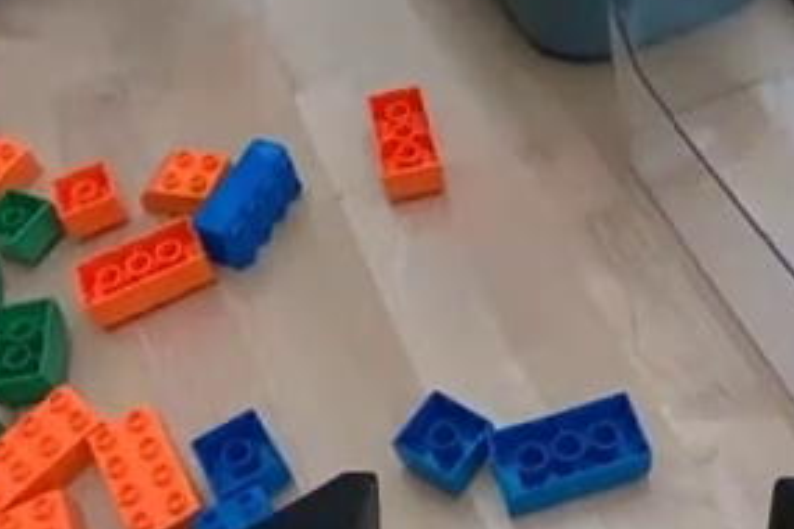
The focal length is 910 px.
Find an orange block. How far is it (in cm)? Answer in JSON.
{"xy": [151, 271], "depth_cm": 45.8}
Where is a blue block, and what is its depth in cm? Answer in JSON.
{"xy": [566, 455], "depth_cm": 39.2}
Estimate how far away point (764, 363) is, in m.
0.420
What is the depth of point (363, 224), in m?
0.487
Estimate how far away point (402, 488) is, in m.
0.402
